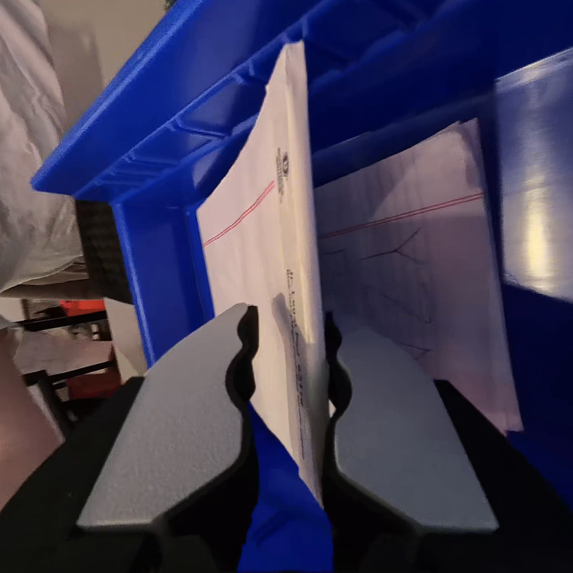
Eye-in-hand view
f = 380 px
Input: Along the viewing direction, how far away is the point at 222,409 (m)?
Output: 0.080 metres
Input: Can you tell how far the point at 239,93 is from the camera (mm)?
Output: 147 millimetres
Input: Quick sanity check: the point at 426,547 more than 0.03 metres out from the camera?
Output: yes
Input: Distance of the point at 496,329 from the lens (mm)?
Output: 153 millimetres
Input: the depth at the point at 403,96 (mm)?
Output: 156 millimetres
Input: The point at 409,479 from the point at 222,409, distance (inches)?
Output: 1.6 inches
